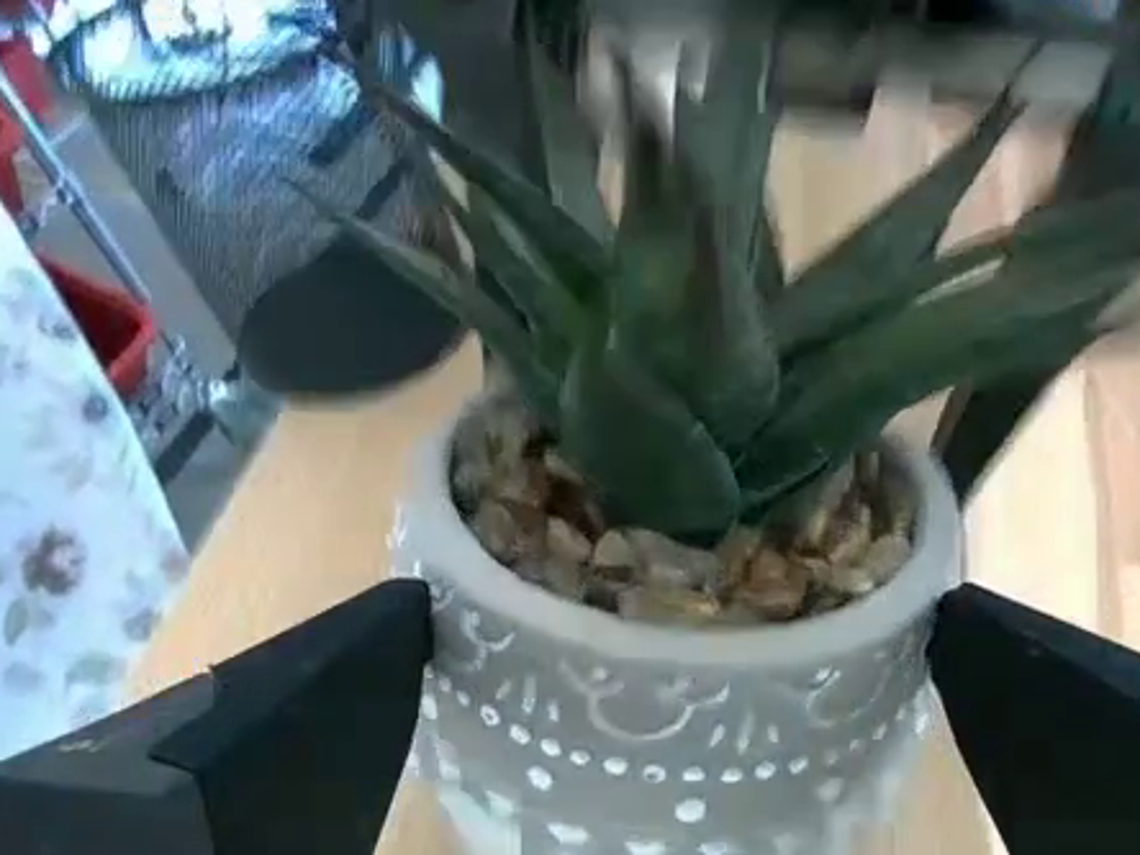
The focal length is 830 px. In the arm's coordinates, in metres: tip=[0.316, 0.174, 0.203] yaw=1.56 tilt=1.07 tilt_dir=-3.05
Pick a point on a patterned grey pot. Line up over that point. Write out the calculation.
Patterned grey pot: pixel (679, 694)
Going straight down, the gripper lands at: (687, 614)
Gap right in the image ≈ 0.000 m
Gap up in the image ≈ -0.016 m
Image right, in the arm's axes = (cos(yaw), sin(yaw)) = (cos(1.56), sin(1.56)) = (0.011, 1.000)
Image up, in the arm's axes = (-sin(yaw), cos(yaw)) = (-1.000, 0.011)
Move = gap right × image right + gap up × image up = 0.000 × (0.011, 1.000) + (-0.016) × (-1.000, 0.011) = (0.016, 0.000) m
New position = tip + move = (0.316, 0.174) + (0.016, 0.000) = (0.332, 0.174) m
Distance to move = √(0.016² + 0.000²) = 0.016 m
Lined up to begin with (within 0.02 m)? 0.016 < 0.02, so yes
